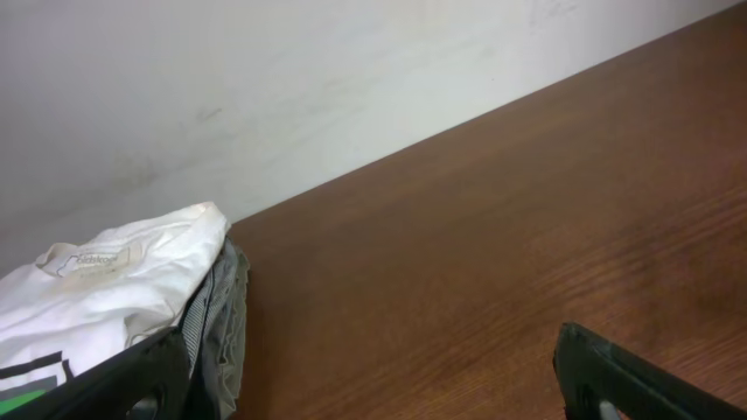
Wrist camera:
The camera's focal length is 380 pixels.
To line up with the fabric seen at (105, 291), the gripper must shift left.
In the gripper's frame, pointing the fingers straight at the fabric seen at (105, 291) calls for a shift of 19.1 centimeters to the left and 9.6 centimeters down.
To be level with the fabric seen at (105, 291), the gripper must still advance 14.2 centimeters.
